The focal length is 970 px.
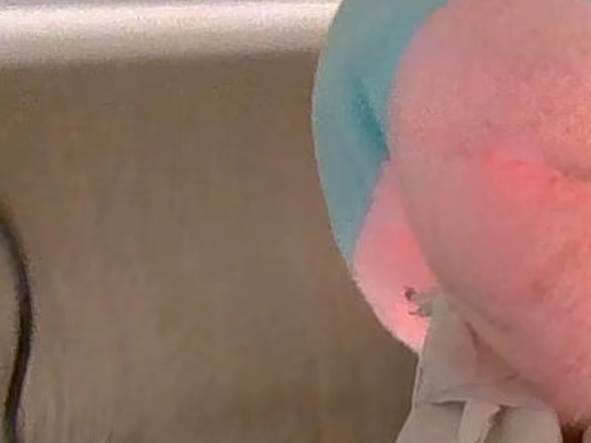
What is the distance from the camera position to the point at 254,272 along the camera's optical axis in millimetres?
747

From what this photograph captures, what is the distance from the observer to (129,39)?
65.3cm

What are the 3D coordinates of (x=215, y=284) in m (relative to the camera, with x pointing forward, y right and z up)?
(0.739, -0.057, -0.047)

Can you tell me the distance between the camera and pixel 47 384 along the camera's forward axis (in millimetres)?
708

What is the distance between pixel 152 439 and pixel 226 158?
0.213 m

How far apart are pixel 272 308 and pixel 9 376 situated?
0.621 feet

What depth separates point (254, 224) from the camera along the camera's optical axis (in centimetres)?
74.6

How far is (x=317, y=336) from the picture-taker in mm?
762

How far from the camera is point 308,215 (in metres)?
0.756

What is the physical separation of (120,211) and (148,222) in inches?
0.83

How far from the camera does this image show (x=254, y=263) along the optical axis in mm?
747

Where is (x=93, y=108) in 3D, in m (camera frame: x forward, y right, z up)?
(0.715, -0.137, 0.078)

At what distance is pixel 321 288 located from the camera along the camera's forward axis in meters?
0.761

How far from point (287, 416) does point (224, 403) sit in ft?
0.165

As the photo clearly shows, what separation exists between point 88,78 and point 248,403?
0.858ft

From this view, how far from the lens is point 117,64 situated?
0.719m

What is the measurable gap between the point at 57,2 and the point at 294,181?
21.1cm

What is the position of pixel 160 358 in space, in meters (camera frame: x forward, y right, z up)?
(0.729, -0.096, -0.101)
